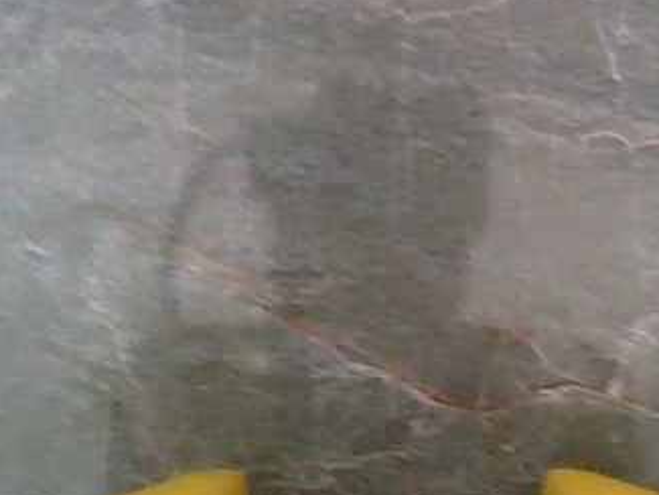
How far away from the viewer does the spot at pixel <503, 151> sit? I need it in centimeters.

9.4 cm

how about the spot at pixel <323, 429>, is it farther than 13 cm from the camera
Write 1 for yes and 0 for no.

0

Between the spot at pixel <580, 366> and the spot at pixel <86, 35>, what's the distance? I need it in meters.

0.071 m

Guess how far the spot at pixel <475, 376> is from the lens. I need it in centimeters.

9.7 cm

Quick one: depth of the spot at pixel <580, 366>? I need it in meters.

0.096 m

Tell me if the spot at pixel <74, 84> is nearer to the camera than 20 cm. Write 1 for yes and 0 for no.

1

